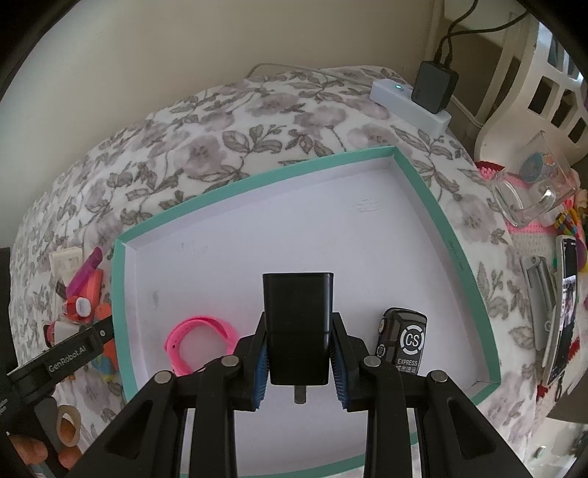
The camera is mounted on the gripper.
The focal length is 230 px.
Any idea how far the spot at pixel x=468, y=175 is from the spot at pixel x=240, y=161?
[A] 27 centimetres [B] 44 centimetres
A
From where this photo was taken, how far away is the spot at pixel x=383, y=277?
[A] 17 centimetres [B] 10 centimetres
A
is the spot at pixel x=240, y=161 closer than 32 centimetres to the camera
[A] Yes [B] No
A
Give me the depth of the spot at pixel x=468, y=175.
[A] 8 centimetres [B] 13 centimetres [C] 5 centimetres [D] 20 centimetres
D
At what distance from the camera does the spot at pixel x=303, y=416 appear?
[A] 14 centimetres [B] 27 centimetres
A
